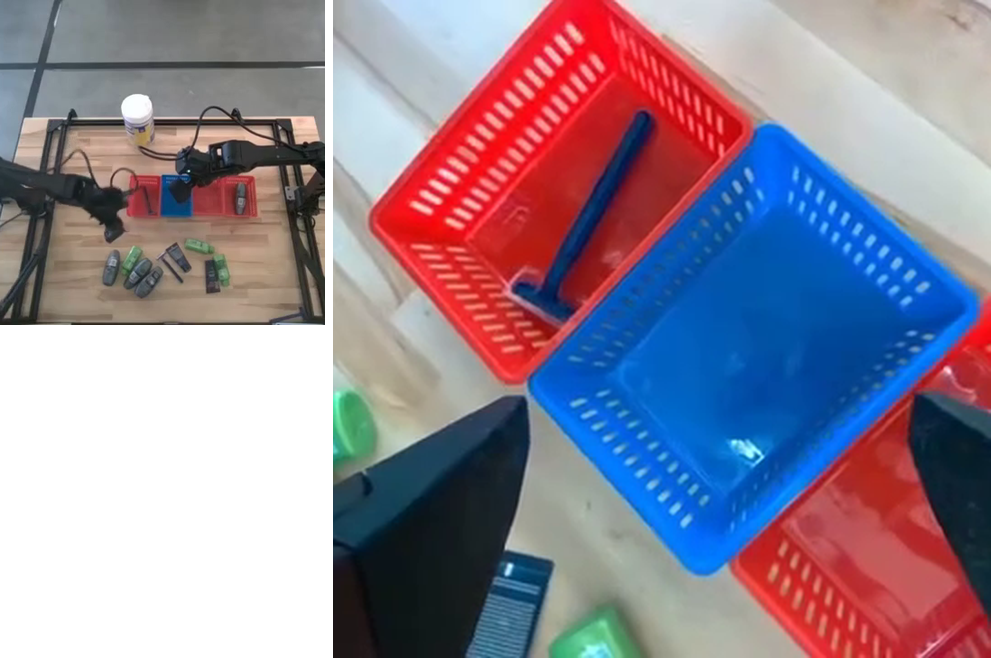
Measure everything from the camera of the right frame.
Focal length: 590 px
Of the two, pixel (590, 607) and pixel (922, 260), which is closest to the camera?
Pixel (922, 260)
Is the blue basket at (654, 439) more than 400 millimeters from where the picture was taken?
No
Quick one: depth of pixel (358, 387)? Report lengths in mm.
Roughly 347 millimeters
